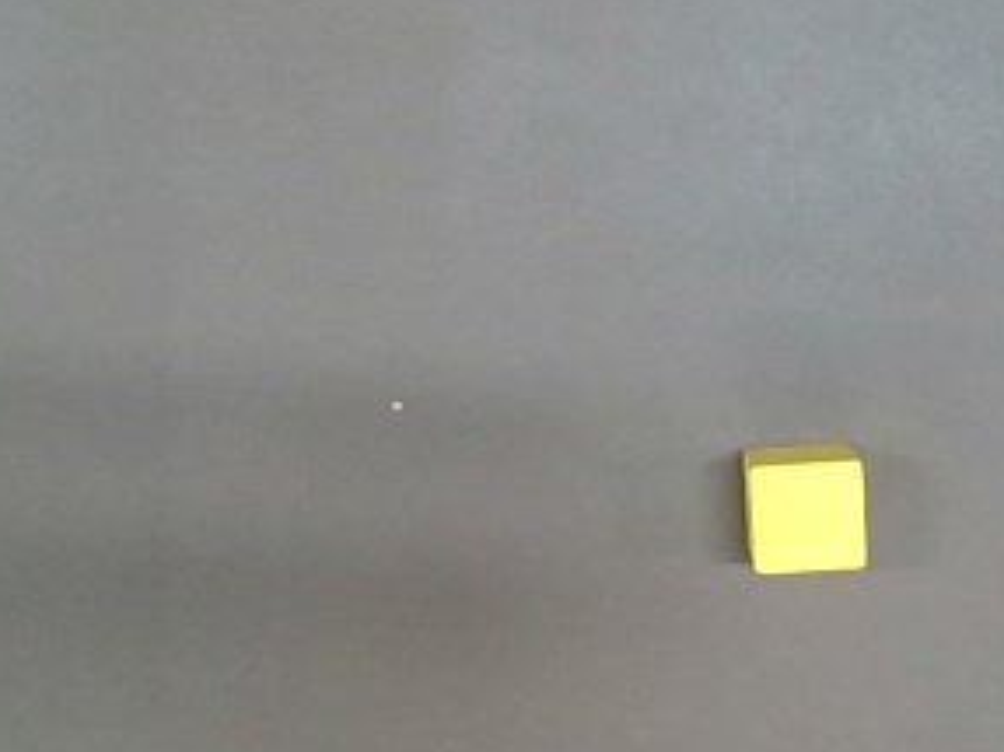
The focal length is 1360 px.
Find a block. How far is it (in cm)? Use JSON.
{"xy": [799, 508], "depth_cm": 60.1}
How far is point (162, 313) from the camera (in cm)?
63.5
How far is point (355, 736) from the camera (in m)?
0.659
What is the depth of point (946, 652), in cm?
65.3
